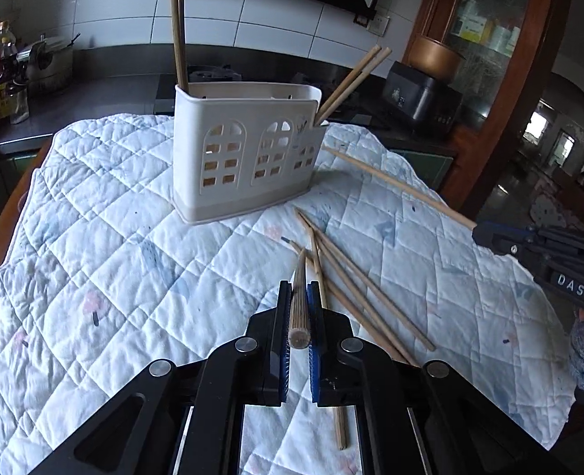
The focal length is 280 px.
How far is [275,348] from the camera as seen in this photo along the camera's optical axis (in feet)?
0.273

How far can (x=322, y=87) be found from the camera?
866 mm

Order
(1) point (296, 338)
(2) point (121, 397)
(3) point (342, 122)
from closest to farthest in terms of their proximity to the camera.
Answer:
(2) point (121, 397)
(1) point (296, 338)
(3) point (342, 122)

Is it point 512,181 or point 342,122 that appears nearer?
point 342,122

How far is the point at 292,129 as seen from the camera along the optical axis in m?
0.299

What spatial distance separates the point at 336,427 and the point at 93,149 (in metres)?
0.503

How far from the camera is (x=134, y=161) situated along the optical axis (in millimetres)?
368

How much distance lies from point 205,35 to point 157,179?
0.838 m

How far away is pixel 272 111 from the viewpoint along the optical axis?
0.263 meters

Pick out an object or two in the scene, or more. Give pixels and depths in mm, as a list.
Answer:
- white utensil holder (248, 157): 288 mm
- rice cooker (422, 106): 877 mm
- wooden cabinet (492, 31): 727 mm
- white quilted cloth (116, 270): 235 mm
- wooden chopstick (298, 306): 104 mm

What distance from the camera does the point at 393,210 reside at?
0.434 metres

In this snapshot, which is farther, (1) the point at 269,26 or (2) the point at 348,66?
(2) the point at 348,66

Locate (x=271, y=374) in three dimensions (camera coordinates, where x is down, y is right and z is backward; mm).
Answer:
(40, -6, -75)

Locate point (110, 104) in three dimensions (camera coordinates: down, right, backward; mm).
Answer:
(-343, -488, -563)

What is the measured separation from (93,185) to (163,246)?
0.530ft

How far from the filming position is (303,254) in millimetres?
310

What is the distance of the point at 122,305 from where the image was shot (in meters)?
0.212

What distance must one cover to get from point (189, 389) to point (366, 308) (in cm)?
23.2
